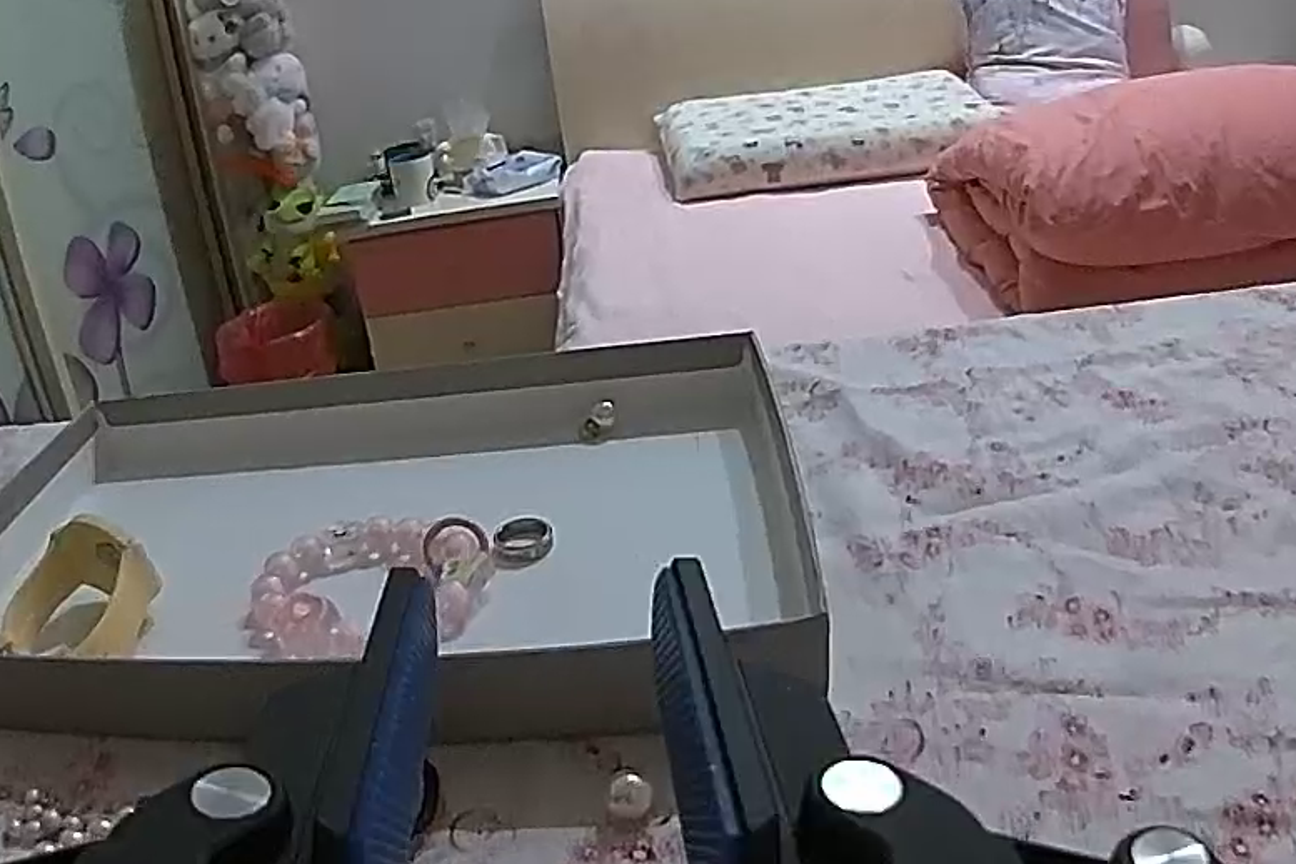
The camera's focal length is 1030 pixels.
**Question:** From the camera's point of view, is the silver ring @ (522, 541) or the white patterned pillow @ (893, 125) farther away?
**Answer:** white patterned pillow

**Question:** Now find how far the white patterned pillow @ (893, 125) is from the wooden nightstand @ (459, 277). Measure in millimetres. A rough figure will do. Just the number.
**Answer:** 913

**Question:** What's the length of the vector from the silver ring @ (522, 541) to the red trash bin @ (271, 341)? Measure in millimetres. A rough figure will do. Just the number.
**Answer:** 1893

